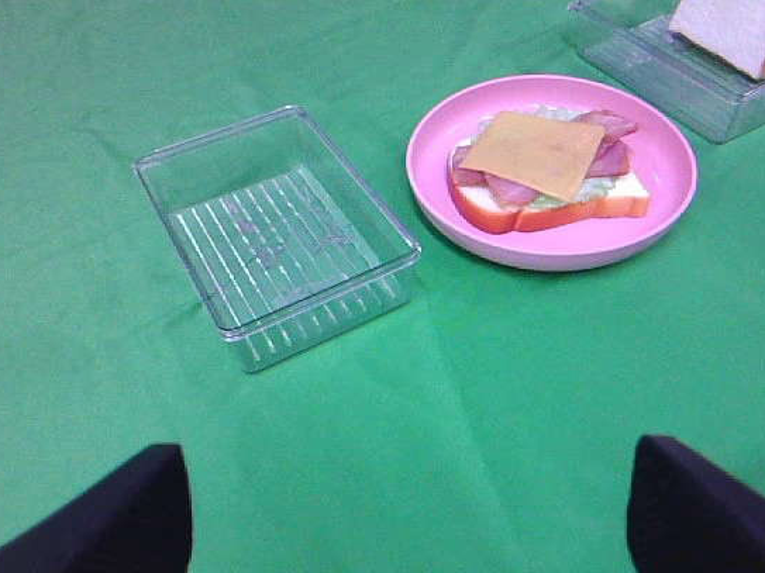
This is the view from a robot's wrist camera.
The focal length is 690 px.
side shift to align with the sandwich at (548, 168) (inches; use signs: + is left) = -4.3
